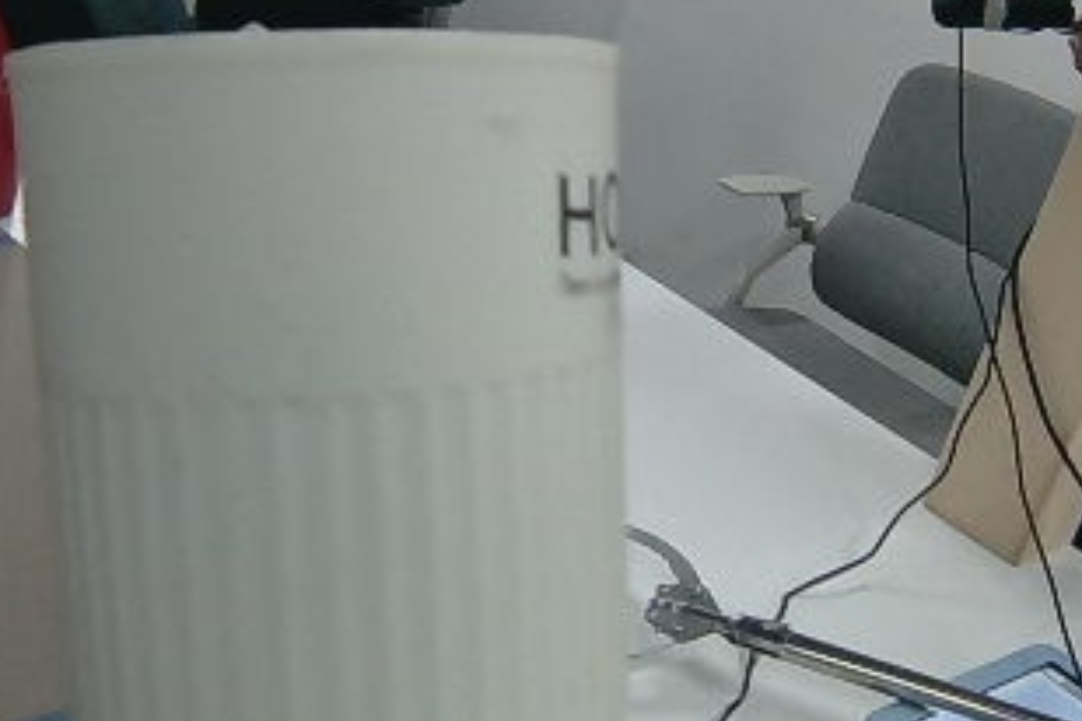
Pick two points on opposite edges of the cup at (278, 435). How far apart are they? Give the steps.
Real span ≈ 8.0 cm
Edges: (50, 440), (617, 429)
Span in the image = sqrt((617 - 50)^2 + (440 - 429)^2) = 567 px
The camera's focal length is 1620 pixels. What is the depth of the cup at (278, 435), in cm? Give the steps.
Depth = focal length * real span / span in the image = 1620 * 8.0 / 567 = 22.9 cm
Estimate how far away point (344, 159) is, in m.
0.208
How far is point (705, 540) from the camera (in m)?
1.128
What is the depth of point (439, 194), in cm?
21.3
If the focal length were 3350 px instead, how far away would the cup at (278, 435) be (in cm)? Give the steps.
Depth = focal length * real span / span in the image = 3350 * 8.0 / 567 = 47.3 cm
